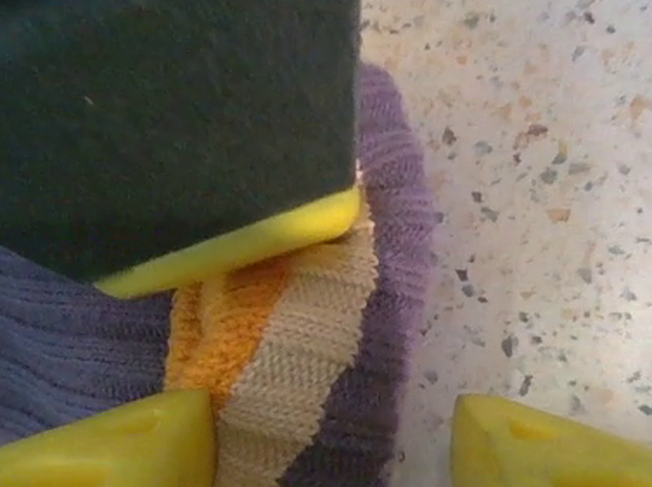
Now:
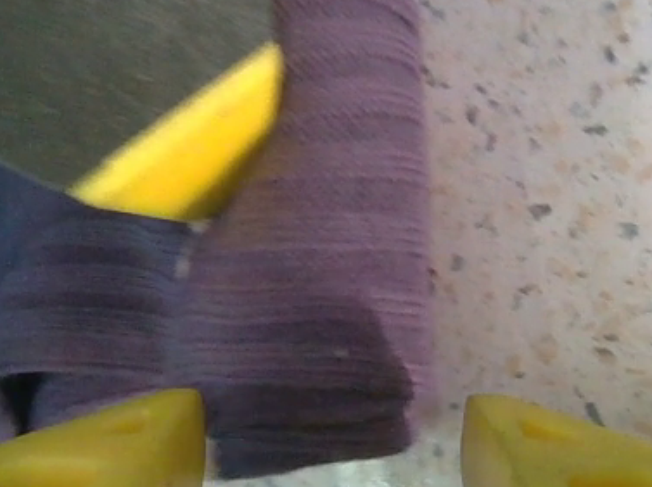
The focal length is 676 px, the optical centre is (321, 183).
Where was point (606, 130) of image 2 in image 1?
out of view
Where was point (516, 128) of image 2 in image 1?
[558, 379]
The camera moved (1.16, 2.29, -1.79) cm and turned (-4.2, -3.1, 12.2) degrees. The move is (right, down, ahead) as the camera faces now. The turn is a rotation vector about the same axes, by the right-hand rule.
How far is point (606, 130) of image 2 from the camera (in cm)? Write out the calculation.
Same point in image 1: out of view, so can't triangulate
Depth ≈ 10.9 cm
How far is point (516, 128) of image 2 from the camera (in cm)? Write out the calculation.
Same point in image 1: (558, 379)
Lens distortion: small
Without the rotation = (558, 379) rotated by (4.2, 3.1, -12.2) degrees = (627, 272)
Shift in y = 272 - 128 = 144 px
Pixels from centre = 272 - 183 = 89 px
Depth = (focal length * move down - pixels from centre * move ahead) / shift = (676 * 2.29 - 89 * (-1.79)) / 144 = (1548.04 - (-159.31)) / 144 = 1707.35 / 144 = 11.9 cm
